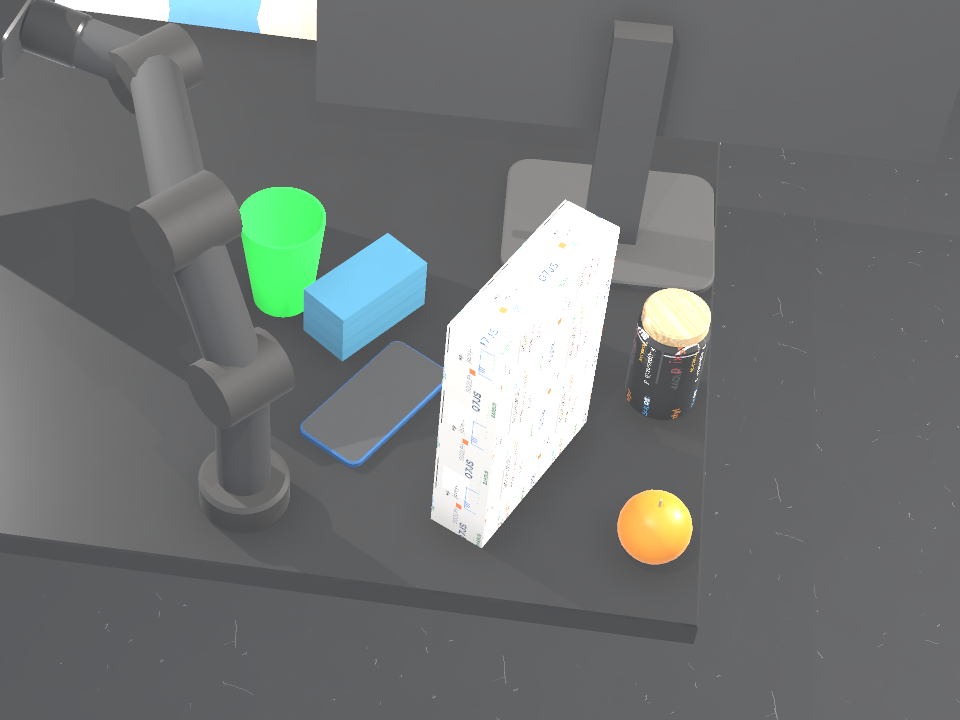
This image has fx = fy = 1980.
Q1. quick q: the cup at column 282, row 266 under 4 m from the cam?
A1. Yes

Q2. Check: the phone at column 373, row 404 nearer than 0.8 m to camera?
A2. No

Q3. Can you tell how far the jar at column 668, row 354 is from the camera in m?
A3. 1.83 m

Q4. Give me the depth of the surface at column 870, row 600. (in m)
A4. 2.59 m

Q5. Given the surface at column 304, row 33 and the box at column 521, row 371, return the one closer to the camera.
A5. The box at column 521, row 371

